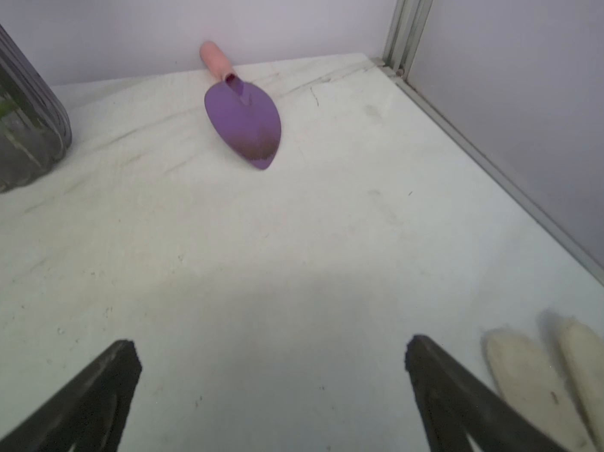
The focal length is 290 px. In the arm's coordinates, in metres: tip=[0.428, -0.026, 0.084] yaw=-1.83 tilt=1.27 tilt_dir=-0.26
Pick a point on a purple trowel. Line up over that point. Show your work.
Purple trowel: at (242, 111)
Going straight down, the gripper lands at: (269, 405)
Offset right in the image ≈ -0.025 m
Offset up in the image ≈ 0.206 m
Image right, in the arm's axes = (cos(yaw), sin(yaw)) = (cos(-1.83), sin(-1.83)) = (-0.256, -0.967)
Image up, in the arm's axes = (-sin(yaw), cos(yaw)) = (0.967, -0.256)
Move = offset right × image right + offset up × image up = -0.025 × (-0.256, -0.967) + 0.206 × (0.967, -0.256) = (0.206, -0.029) m
New position = tip + move = (0.428, -0.026) + (0.206, -0.029) = (0.634, -0.055) m
Length of the move = √(0.206² + (-0.029)²) = 0.208 m
Lined up already (within 0.02 m)? 0.208 ≥ 0.02, so no
